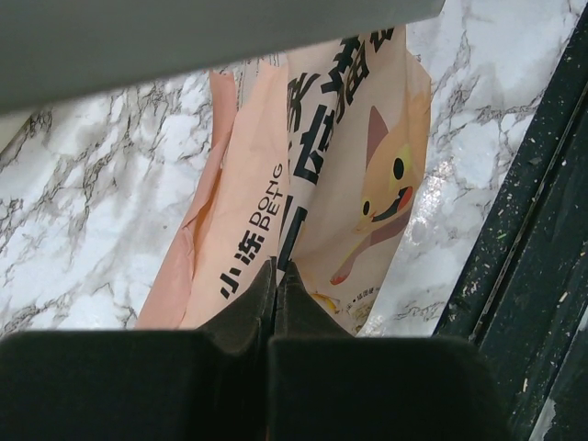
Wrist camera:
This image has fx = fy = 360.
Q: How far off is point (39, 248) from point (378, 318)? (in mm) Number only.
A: 284
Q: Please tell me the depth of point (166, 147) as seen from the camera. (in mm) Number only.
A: 300
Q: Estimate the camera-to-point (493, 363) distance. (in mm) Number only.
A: 281
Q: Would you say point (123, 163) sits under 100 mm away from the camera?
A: no
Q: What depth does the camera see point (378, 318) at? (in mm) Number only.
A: 284
